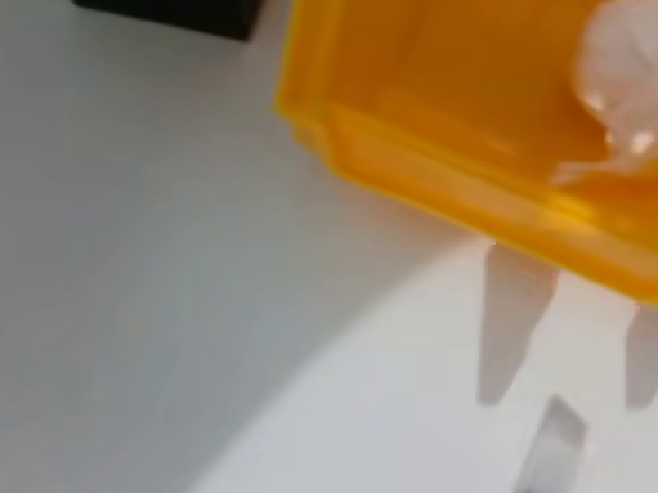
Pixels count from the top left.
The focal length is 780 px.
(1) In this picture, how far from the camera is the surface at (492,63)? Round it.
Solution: Its depth is about 28 centimetres.
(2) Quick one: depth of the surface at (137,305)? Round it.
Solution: Around 26 centimetres.
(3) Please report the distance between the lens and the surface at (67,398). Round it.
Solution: I'd estimate 25 centimetres.
